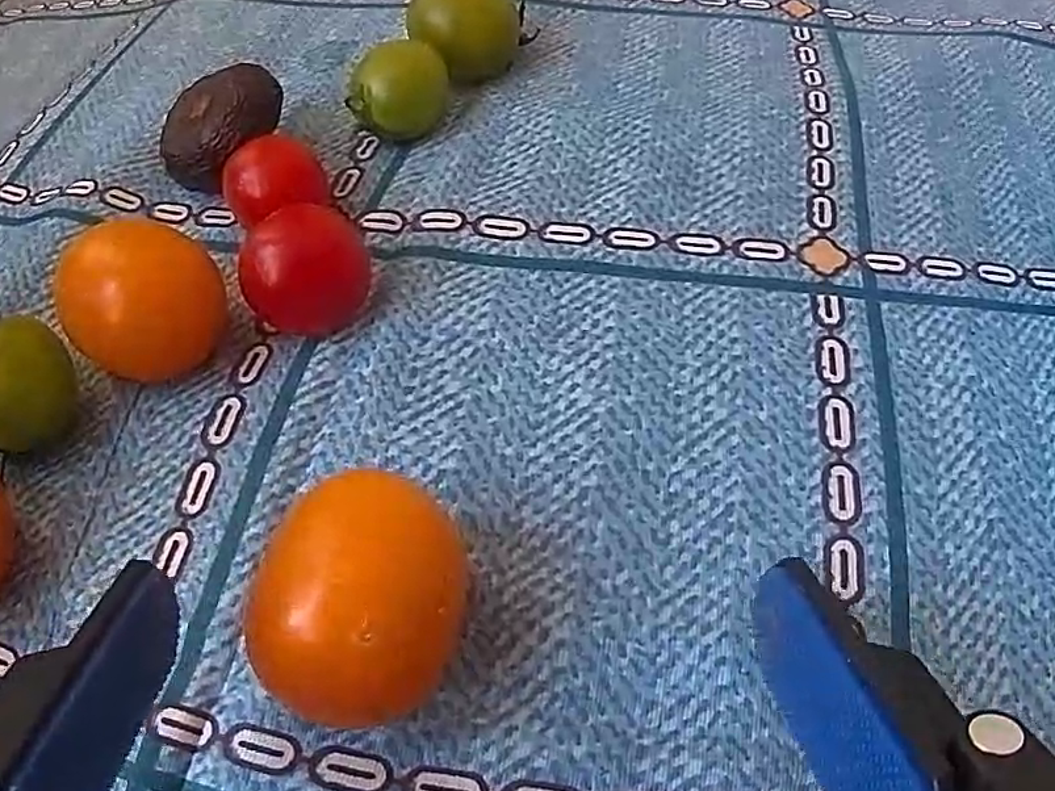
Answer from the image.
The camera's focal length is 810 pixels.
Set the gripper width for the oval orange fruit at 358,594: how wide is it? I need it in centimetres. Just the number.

3.3

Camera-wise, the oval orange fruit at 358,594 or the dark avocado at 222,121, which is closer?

oval orange fruit

